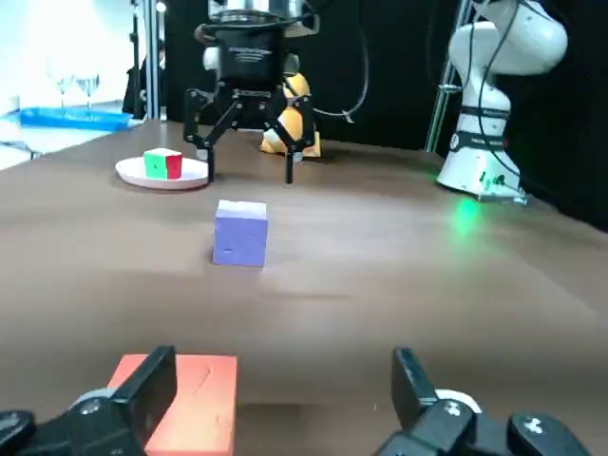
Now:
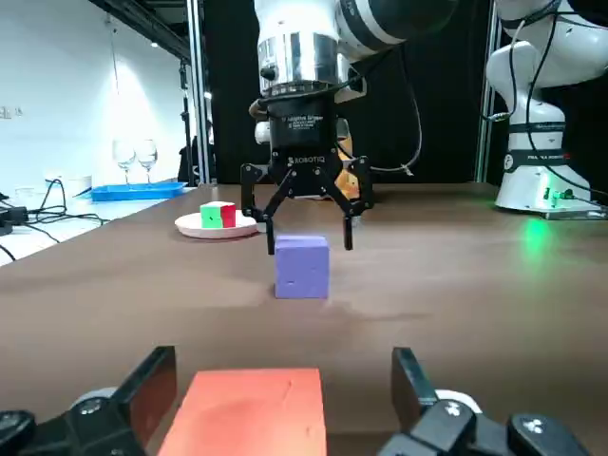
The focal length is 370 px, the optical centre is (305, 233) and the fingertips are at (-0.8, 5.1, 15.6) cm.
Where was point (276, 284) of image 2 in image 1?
[215, 250]
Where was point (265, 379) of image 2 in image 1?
[186, 366]
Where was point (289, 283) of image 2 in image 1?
[227, 251]
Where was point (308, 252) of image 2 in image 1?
[248, 223]
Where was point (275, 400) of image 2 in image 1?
[192, 387]
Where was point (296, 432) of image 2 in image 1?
[207, 420]
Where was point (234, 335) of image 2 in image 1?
[167, 304]
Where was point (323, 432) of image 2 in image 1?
[231, 421]
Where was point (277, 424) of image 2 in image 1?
[190, 412]
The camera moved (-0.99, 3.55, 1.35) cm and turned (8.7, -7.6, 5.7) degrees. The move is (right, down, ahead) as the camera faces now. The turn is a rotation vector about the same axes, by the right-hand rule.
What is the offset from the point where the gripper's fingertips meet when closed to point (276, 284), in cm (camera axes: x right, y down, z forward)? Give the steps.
In image 1: (215, 250)
Lens distortion: small
Without the rotation = (215, 250) rotated by (-8.7, 7.6, -5.7) degrees = (269, 313)
Disparity in y = 313 - 284 = 29 px
Pixels from centre = 313 - 233 = 80 px
Depth = (focal length * move down - pixels from centre * move ahead) / disparity = (370 * 3.55 - 80 * 1.35) / 29 = (1313.5 - 108) / 29 = 1205.5 / 29 = 41.6 cm
Right of the camera = (x - centre x) * depth / focal length = (276 - 305) * 41.6 / 370 = -3.3 cm
Down from the camera = (y - centre y) * depth / focal length = (284 - 233) * 41.6 / 370 = 5.7 cm
From the fingertips = (right, down, depth) - fingertips = (-3.3, 5.7, 41.6) - (-0.8, 5.1, 15.6) = (-2.5, 0.6, 26.0) cm
Between the fingers? no
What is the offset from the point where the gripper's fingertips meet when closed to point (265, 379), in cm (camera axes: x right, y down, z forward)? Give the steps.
In image 1: (186, 366)
Lens distortion: small
Without the rotation = (186, 366) rotated by (-8.7, 7.6, -5.7) degrees = (249, 438)
Disparity in y = 438 - 379 = 59 px
Pixels from centre = 438 - 233 = 205 px
Depth = (focal length * move down - pixels from centre * move ahead) / disparity = (370 * 3.55 - 205 * 1.35) / 59 = (1313.5 - 276.75) / 59 = 1036.75 / 59 = 17.6 cm
Right of the camera = (x - centre x) * depth / focal length = (265 - 305) * 17.6 / 370 = -1.9 cm
Down from the camera = (y - centre y) * depth / focal length = (379 - 233) * 17.6 / 370 = 6.9 cm
From the fingertips = (right, down, depth) - fingertips = (-1.9, 6.9, 17.6) - (-0.8, 5.1, 15.6) = (-1.1, 1.8, 2.0) cm
Between the fingers? no
